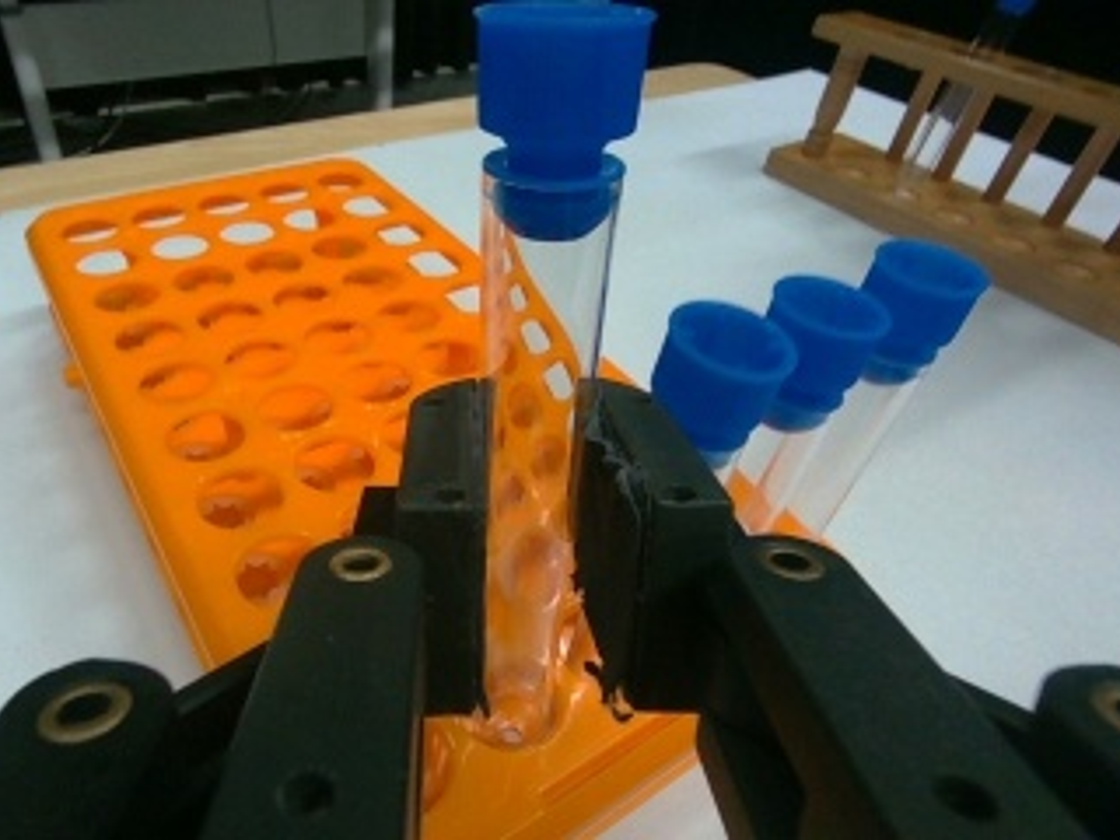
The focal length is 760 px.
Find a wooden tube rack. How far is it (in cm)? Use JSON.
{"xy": [1072, 271], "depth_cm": 35.5}
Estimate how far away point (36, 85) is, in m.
1.431
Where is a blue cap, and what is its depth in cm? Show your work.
Pixel: (729, 358)
Edge pixels: (665, 343), (764, 404)
Apparent span = √((764 - 665)² + (404 - 343)²) = 116 px
Actual span ≈ 1.4 cm
Distance from the camera = focal length × actual span / apparent span = 760 × 1.4 / 116 = 9.2 cm
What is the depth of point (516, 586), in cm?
9.1
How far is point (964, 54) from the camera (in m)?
0.357
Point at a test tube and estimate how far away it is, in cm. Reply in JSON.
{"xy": [925, 281], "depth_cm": 11.6}
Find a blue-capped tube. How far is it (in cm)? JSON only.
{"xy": [827, 313], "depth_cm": 11.0}
